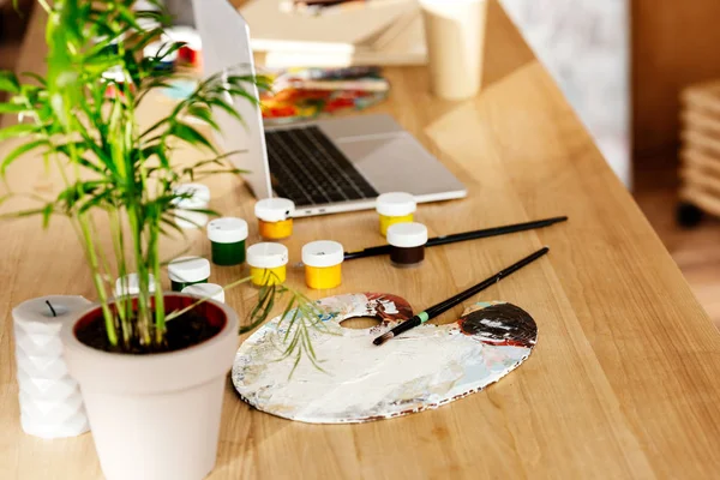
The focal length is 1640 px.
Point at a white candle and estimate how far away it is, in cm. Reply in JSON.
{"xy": [47, 367], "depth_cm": 132.4}
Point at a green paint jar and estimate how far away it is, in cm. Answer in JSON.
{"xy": [227, 240], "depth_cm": 158.5}
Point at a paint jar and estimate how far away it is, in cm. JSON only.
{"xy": [323, 264], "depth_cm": 154.0}
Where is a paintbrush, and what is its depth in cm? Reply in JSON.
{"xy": [459, 238], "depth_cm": 165.2}
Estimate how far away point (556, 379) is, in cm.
139.2
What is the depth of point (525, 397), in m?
1.369
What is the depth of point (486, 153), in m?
1.901
